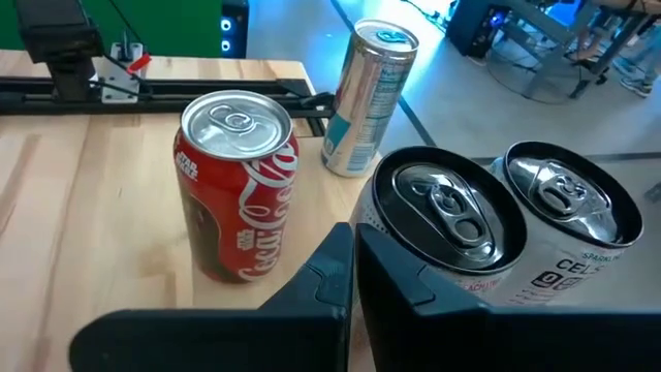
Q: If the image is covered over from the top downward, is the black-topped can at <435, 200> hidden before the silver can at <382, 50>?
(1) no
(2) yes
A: 1
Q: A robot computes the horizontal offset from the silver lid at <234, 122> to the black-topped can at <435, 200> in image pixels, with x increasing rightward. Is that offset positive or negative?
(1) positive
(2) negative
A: 1
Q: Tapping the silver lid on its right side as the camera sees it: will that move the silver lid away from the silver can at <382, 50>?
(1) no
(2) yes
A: 2
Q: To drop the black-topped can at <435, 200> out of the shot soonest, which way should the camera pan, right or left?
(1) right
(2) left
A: 2
